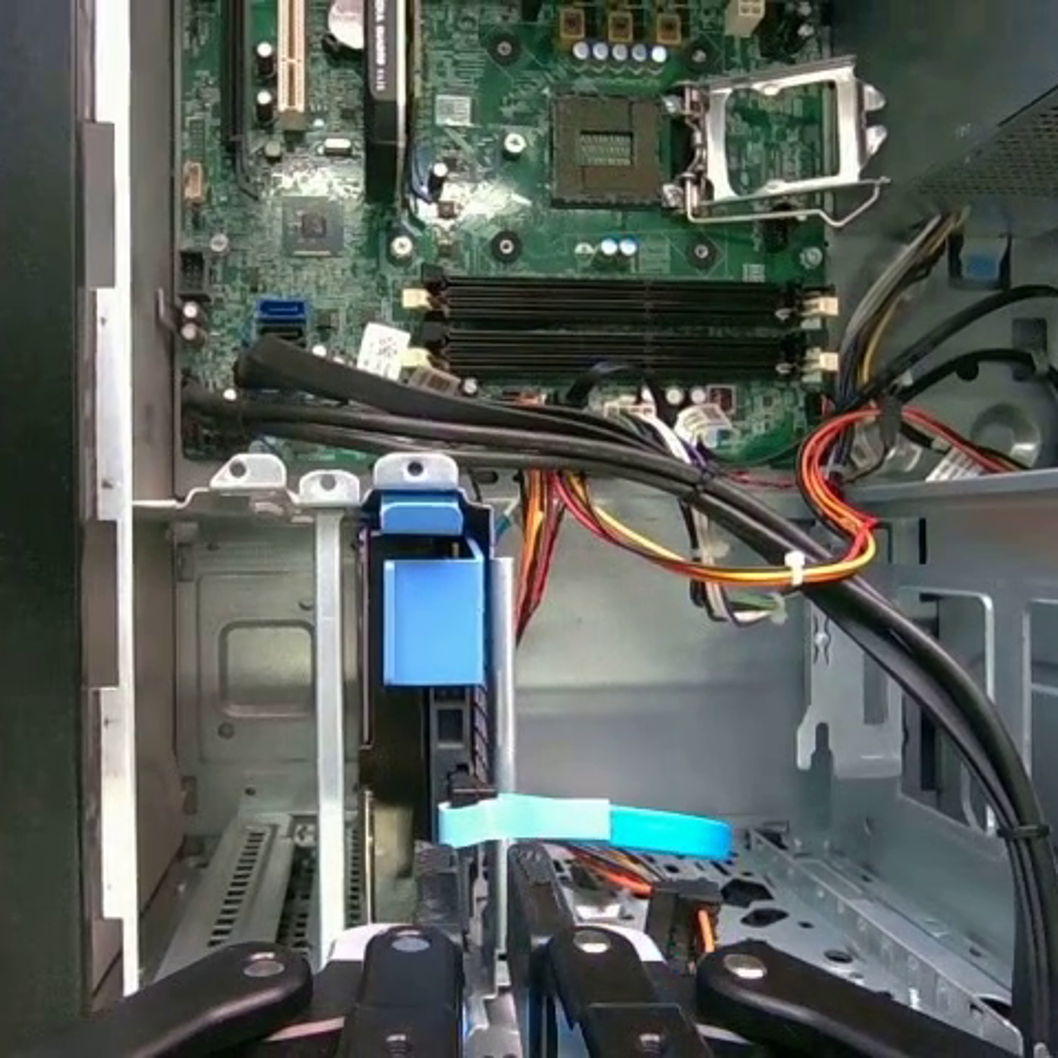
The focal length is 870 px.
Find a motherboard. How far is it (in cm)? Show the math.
Pixel: (428, 197)
Opposite edges: (180, 224), (826, 229)
Span in the image = √((826 - 180)² + (229 - 224)²) = 646 px
True span ≈ 24.3 cm
Distance from the camera = focal length · true span / span in the image = 870 · 24.3 / 646 = 32.7 cm
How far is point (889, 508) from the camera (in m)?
0.30
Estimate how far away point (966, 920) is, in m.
0.26
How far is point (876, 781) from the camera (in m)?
0.31
